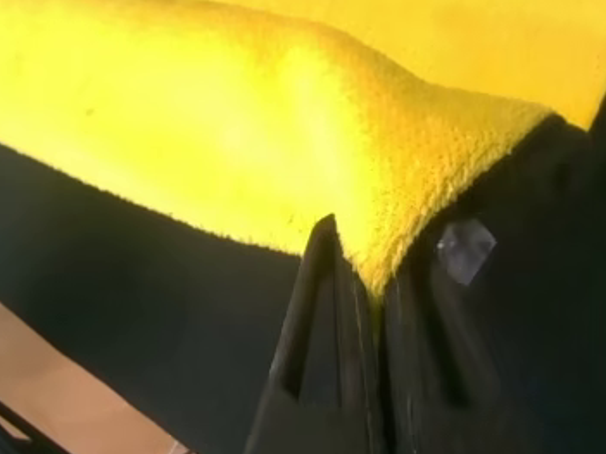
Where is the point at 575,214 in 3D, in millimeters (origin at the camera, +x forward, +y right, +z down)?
(201, 99, -4)

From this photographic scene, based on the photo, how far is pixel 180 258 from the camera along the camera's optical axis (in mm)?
297

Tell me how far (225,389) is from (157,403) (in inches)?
2.05

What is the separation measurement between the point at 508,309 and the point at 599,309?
3.3 centimetres

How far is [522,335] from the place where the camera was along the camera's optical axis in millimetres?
216

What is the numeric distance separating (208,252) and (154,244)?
36 millimetres

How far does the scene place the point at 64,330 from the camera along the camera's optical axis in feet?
1.151

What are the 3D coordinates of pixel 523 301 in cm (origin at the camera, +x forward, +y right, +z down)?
(21.4, 8.6, 2.9)

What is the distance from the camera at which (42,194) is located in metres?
0.343

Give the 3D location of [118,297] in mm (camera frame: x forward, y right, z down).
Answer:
(323, -106, 41)

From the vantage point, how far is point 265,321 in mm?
276

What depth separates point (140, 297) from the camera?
314 millimetres

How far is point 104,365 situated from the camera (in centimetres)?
33.7

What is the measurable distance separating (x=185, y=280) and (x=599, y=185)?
0.656ft

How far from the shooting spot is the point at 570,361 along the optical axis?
8.20 inches

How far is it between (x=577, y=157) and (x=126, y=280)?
23.7cm

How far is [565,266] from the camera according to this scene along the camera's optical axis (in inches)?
8.06
